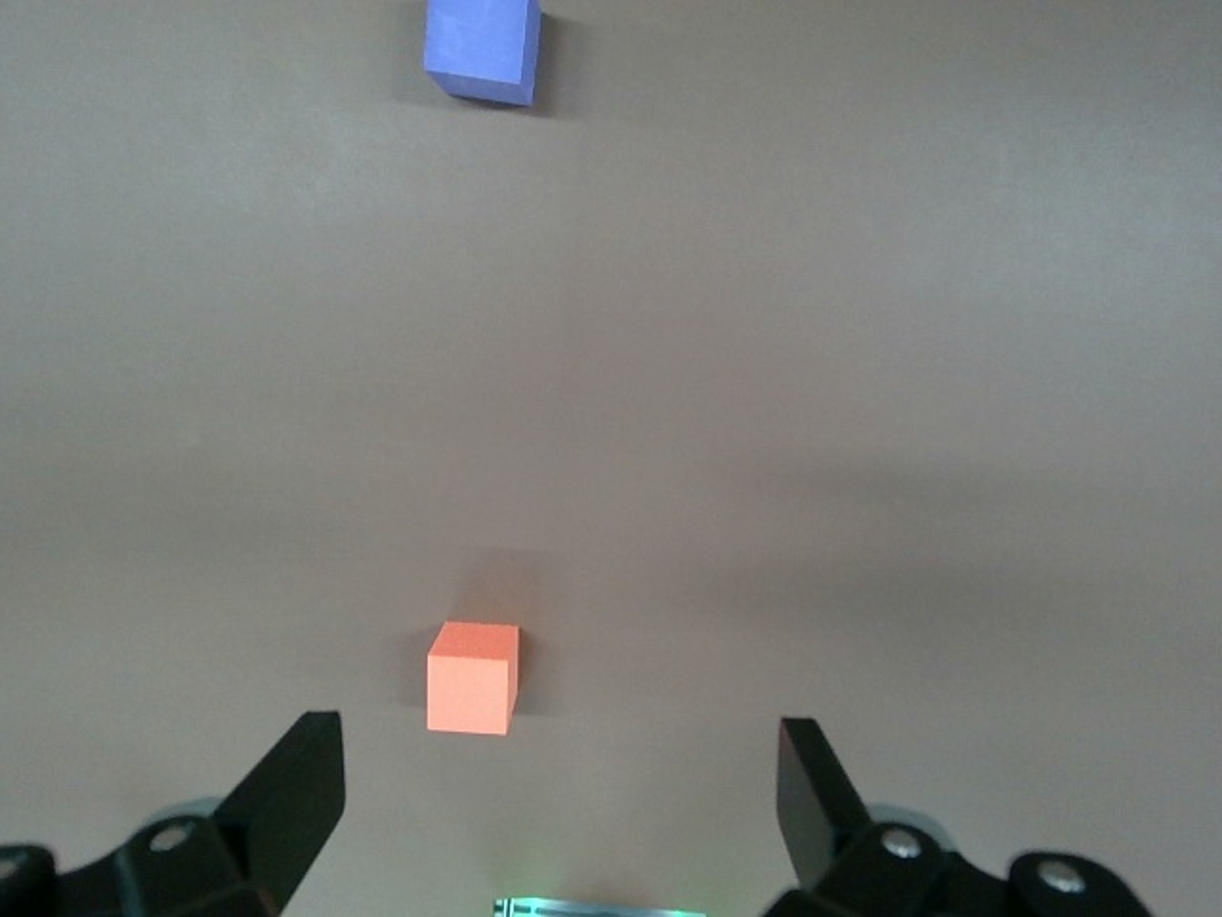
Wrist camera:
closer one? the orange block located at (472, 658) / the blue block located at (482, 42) The blue block
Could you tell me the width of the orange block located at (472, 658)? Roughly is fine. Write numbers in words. Sixty-six millimetres
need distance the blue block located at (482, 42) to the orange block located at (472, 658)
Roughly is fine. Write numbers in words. Four hundred fifteen millimetres
